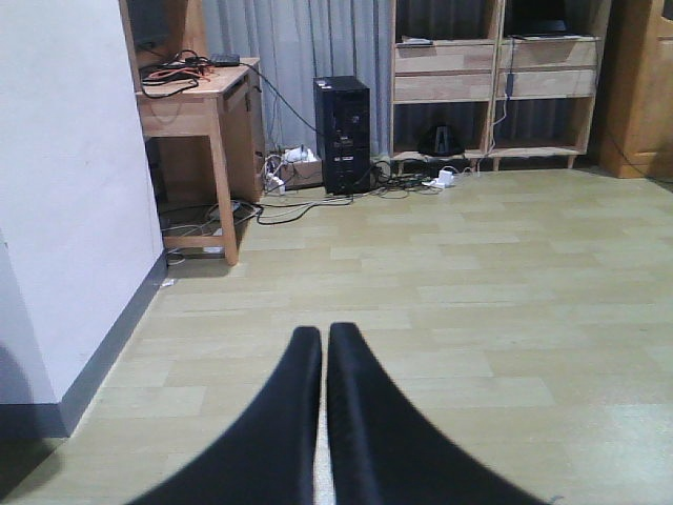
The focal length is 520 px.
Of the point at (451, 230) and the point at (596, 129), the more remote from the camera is the point at (596, 129).
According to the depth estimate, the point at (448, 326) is 173 cm from the camera.
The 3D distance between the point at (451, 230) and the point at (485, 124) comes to 100 cm.
